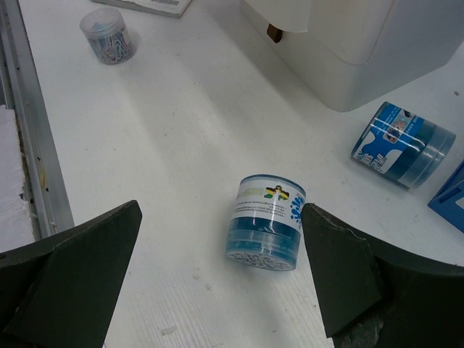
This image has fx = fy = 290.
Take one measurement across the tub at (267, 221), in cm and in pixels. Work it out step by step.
Actual size ≈ 8.6 cm
Edge pixels: (258, 267), (276, 176)
Apparent size = √((276 - 258)² + (267 - 176)²) = 93 px
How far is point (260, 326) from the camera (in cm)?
25.5
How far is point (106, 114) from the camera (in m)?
0.382
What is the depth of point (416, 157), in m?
0.259
